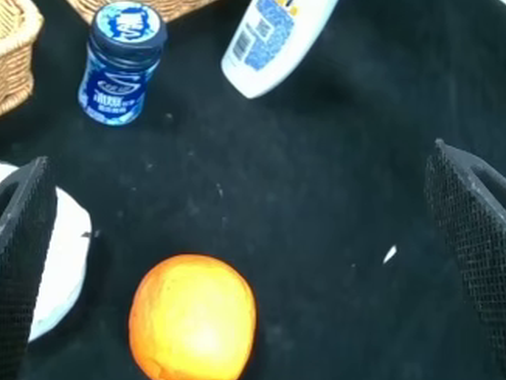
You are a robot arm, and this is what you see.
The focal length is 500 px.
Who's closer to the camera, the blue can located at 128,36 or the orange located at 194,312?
The orange.
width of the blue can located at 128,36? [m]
0.04 meters.
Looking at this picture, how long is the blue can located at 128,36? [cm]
9 centimeters.
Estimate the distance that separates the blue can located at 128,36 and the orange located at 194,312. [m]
0.18 meters.
